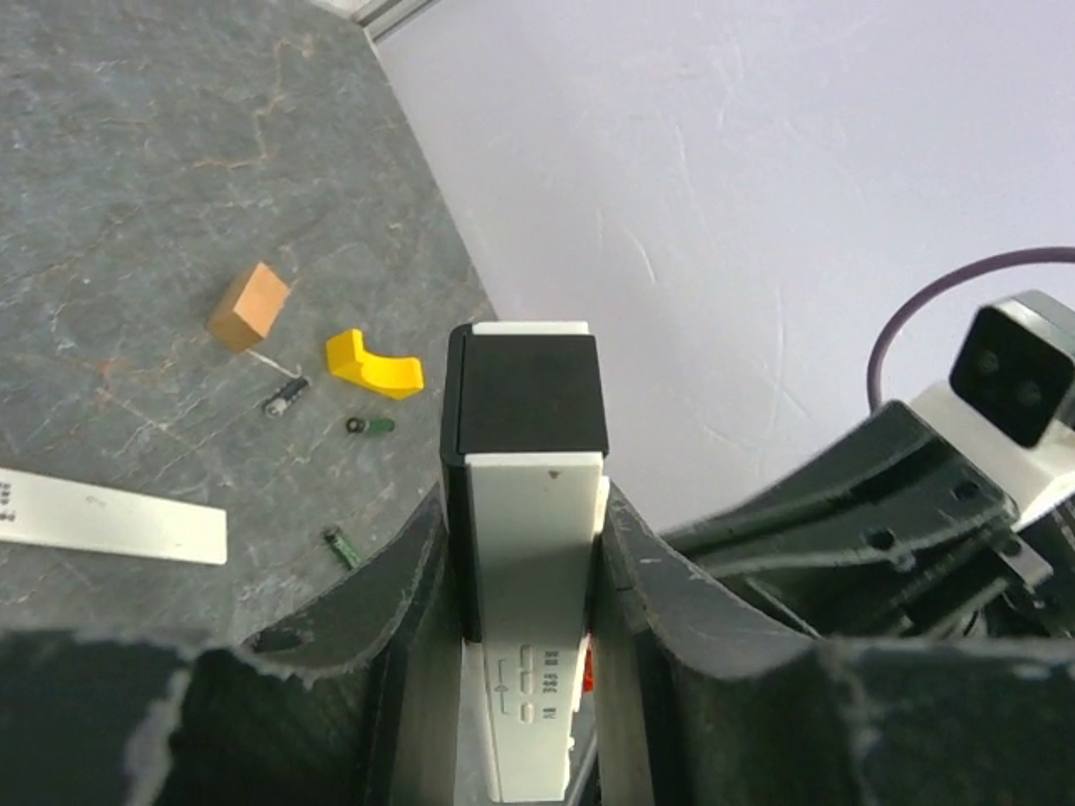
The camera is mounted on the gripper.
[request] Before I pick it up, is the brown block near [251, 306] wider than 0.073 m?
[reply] no
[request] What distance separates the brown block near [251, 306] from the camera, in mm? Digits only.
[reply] 412
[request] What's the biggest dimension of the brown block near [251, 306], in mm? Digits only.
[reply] 53
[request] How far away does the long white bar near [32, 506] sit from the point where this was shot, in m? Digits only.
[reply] 0.290
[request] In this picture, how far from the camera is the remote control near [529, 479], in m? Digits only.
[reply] 0.100
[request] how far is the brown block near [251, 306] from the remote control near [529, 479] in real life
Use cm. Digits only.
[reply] 35.7
